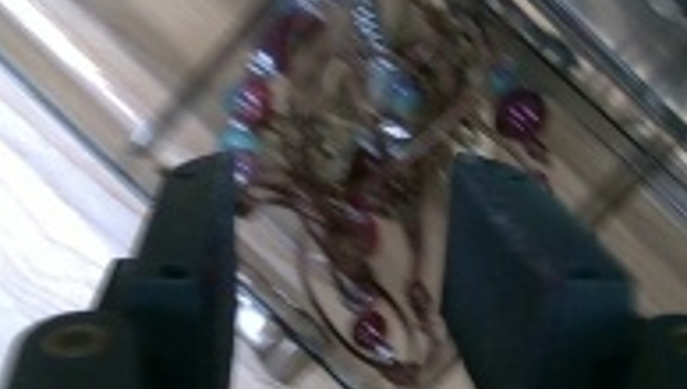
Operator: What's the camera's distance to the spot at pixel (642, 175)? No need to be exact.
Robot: The camera is 8 in from the spot at pixel (642, 175).
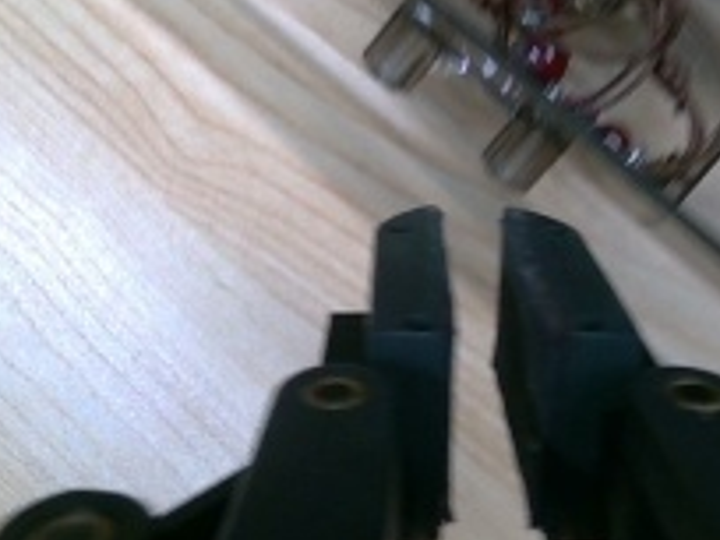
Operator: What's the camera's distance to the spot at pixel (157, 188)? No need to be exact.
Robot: The camera is 7 in from the spot at pixel (157, 188).
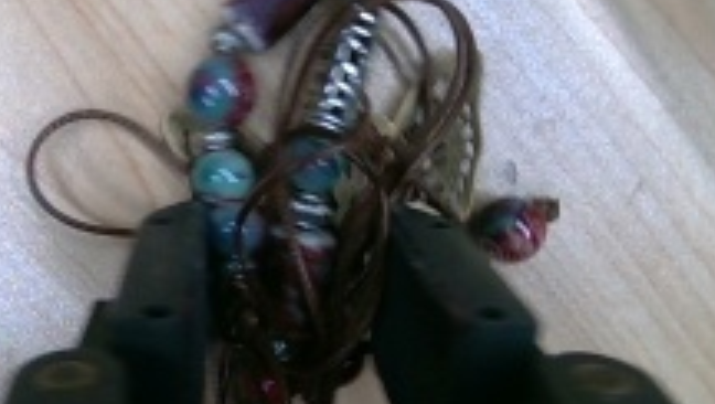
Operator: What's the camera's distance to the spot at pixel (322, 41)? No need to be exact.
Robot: The camera is 3 in from the spot at pixel (322, 41).
